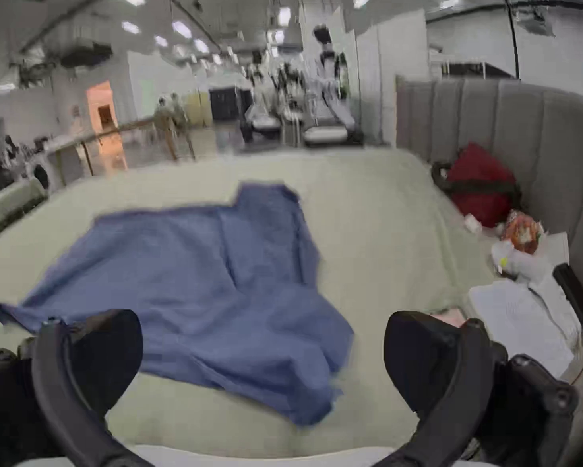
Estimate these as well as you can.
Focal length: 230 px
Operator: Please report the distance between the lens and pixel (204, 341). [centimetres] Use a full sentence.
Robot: Along the camera's viewing axis, pixel (204, 341) is 24.9 centimetres out.
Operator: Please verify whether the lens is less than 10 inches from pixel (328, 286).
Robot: no
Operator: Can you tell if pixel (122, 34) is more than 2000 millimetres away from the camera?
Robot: yes
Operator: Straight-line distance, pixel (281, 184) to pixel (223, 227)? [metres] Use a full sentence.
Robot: Pixel (281, 184) and pixel (223, 227) sit about 0.191 metres from each other.
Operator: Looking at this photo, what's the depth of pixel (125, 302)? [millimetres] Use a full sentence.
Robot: Pixel (125, 302) appears at a camera distance of 294 millimetres.
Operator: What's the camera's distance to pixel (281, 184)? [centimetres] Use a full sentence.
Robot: The depth of pixel (281, 184) is 56.4 centimetres.
